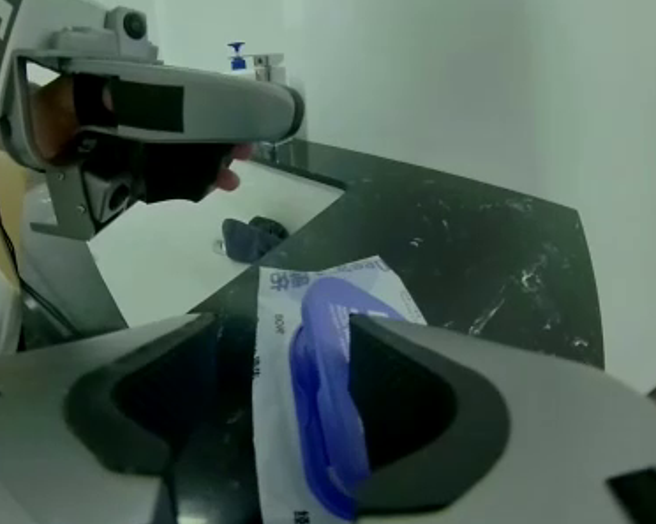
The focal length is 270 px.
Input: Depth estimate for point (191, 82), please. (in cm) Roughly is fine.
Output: About 8 centimeters.
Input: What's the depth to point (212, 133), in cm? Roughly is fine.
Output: About 9 centimeters.
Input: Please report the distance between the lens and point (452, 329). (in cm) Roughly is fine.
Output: About 19 centimeters.
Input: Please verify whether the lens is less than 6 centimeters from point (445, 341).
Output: Nope.
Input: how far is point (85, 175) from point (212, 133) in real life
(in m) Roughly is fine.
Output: About 0.08 meters.
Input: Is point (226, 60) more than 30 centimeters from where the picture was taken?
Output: Yep.
